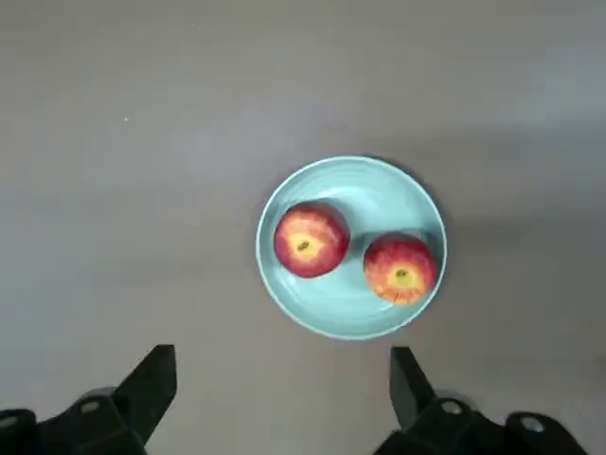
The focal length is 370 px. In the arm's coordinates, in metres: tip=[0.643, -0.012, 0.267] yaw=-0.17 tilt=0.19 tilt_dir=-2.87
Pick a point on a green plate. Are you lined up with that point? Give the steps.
Green plate: pixel (380, 199)
Going straight down, the gripper lands at: (334, 244)
Offset right in the picture ≈ 0.040 m
Offset up in the picture ≈ 0.036 m
Picture right, in the arm's axes = (cos(yaw), sin(yaw)) = (cos(-0.17), sin(-0.17)) = (0.986, -0.169)
Picture up, in the arm's axes = (-sin(yaw), cos(yaw)) = (0.169, 0.986)
Move = offset right × picture right + offset up × picture up = 0.040 × (0.986, -0.169) + 0.036 × (0.169, 0.986) = (0.046, 0.029) m
Target = tip + move = (0.643, -0.012) + (0.046, 0.029) = (0.689, 0.017) m
Distance to move = √(0.046² + 0.029²) = 0.054 m
Lined up (within 0.02 m)? 0.054 ≥ 0.02, so no
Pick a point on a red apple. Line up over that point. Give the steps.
Red apple: pixel (312, 231)
Going straight down, the gripper lands at: (334, 244)
Offset right in the picture ≈ -0.020 m
Offset up in the picture ≈ 0.012 m
Picture right, in the arm's axes = (cos(yaw), sin(yaw)) = (cos(-0.17), sin(-0.17)) = (0.986, -0.169)
Picture up, in the arm's axes = (-sin(yaw), cos(yaw)) = (0.169, 0.986)
Move = offset right × picture right + offset up × picture up = -0.020 × (0.986, -0.169) + 0.012 × (0.169, 0.986) = (-0.018, 0.015) m
Target = tip + move = (0.643, -0.012) + (-0.018, 0.015) = (0.625, 0.003) m
Distance to move = √((-0.018)² + 0.015²) = 0.023 m
Lined up before the move (within 0.02 m)? 0.023 ≥ 0.02, so no
